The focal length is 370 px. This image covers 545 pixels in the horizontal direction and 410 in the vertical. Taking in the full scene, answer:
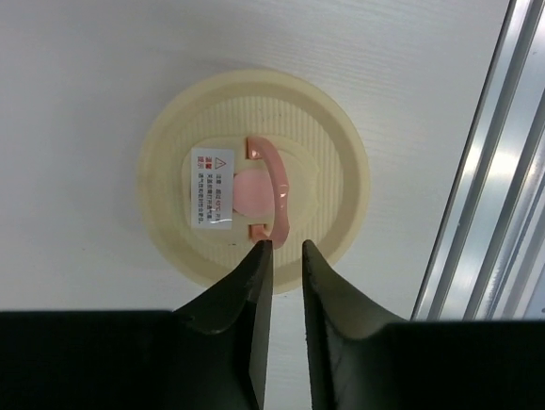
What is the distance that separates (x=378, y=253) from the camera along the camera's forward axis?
0.265 m

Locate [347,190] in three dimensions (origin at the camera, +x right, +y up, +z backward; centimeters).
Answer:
(3.8, 0.7, -18.6)

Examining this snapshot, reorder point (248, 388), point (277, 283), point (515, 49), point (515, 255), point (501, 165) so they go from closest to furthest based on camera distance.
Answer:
point (248, 388), point (277, 283), point (515, 49), point (501, 165), point (515, 255)

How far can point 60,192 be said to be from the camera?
0.237m

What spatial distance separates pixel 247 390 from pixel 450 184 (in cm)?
23.2

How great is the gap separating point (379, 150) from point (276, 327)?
150mm

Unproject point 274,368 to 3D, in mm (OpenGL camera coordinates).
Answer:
(2, -128, -289)

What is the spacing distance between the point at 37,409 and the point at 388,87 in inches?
9.43

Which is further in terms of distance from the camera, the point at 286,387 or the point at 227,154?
the point at 286,387

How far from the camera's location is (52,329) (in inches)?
1.37

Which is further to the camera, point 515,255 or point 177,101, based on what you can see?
point 515,255

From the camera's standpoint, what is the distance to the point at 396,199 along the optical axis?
0.834 feet

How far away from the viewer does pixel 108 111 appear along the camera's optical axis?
0.224 metres

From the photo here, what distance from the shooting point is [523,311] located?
0.938 ft

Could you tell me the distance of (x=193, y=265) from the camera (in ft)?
0.620

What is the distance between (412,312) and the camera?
0.928 feet

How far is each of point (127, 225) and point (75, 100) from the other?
0.273ft

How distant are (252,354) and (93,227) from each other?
0.681 ft

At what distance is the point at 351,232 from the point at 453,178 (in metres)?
0.111

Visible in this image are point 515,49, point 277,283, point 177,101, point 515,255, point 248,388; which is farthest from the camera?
point 515,255

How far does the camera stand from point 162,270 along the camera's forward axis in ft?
0.844

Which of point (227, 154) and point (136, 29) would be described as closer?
point (227, 154)

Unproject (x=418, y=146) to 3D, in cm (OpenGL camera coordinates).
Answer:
(9.8, 3.9, -24.4)
